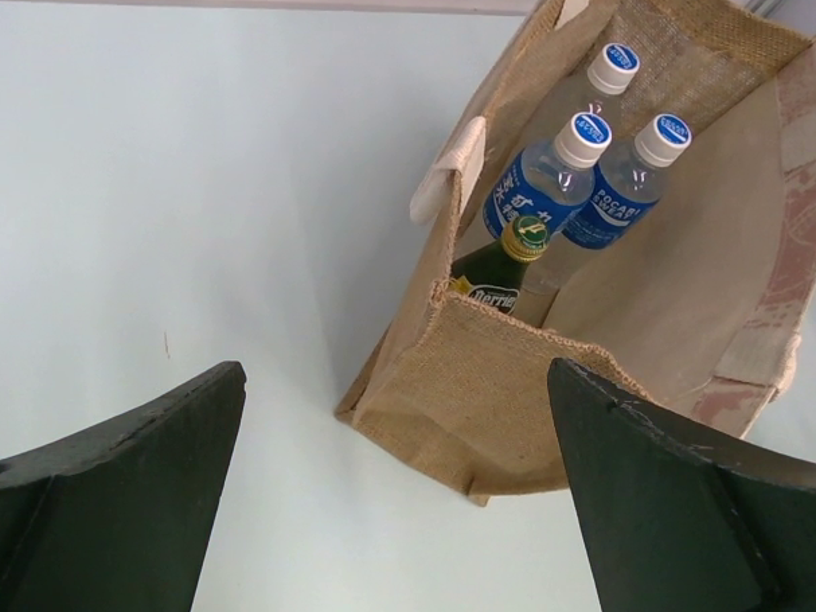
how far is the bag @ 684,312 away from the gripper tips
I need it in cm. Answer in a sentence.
Measured at the fingertips, my distance to the bag @ 684,312 is 26.6 cm.
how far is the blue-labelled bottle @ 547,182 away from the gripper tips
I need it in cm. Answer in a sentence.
Measured at the fingertips, my distance to the blue-labelled bottle @ 547,182 is 25.8 cm.
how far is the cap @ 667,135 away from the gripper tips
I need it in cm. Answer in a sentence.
Measured at the fingertips, my distance to the cap @ 667,135 is 30.1 cm.
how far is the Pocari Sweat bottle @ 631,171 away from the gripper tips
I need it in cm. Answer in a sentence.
Measured at the fingertips, my distance to the Pocari Sweat bottle @ 631,171 is 30.5 cm.
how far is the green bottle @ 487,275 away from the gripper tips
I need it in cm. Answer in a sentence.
Measured at the fingertips, my distance to the green bottle @ 487,275 is 21.7 cm.
